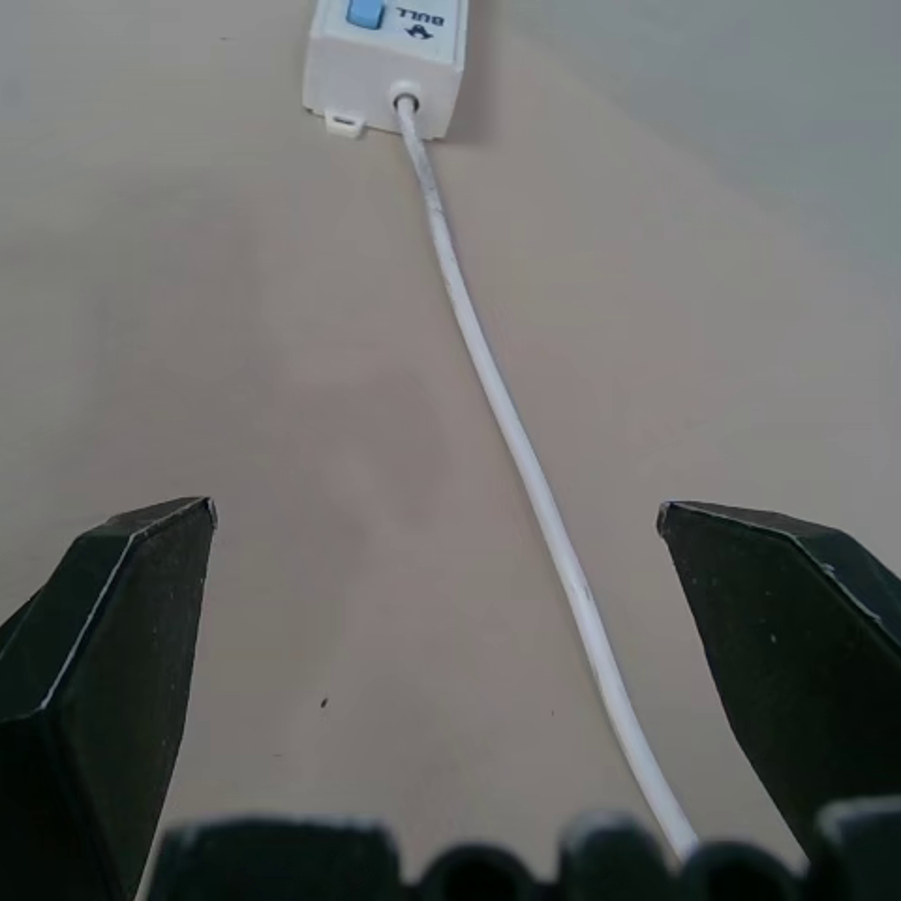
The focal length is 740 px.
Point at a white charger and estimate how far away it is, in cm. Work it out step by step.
Pixel: (376, 51)
Edges: (307, 66), (463, 69)
Size in pixels = sqrt((463 - 307)**2 + (69 - 66)**2) = 156 px
Physical size ~ 6.0 cm
Distance from the camera = focal length * physical size / size in pixels = 740 * 6.0 / 156 = 28.5 cm
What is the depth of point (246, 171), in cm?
27.8
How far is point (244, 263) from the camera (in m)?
0.257
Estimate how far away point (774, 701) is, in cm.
7.7
